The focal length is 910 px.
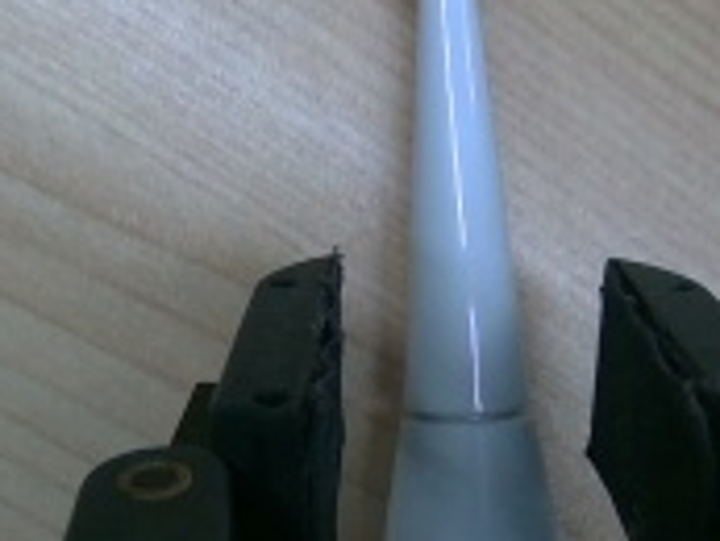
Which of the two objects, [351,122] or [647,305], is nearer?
[647,305]

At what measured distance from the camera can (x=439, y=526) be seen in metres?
0.089

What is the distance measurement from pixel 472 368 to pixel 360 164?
42 millimetres

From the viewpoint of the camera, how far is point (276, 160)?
12.2 cm

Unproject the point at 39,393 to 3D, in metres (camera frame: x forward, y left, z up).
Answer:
(0.120, 0.042, -0.016)

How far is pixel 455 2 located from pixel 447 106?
0.061ft

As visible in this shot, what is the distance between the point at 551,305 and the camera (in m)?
0.125

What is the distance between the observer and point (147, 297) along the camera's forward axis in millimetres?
121

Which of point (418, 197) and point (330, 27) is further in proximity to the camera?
point (330, 27)

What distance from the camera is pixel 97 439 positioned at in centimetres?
12.0

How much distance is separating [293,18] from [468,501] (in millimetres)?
69

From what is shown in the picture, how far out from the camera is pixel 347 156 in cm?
12.3

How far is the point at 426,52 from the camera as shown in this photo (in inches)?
4.06

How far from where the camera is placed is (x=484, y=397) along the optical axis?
9.0 cm

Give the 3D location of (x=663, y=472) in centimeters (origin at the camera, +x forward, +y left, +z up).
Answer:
(8.0, -2.7, -1.8)

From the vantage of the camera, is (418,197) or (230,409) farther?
(418,197)

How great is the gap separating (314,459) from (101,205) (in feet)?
0.194
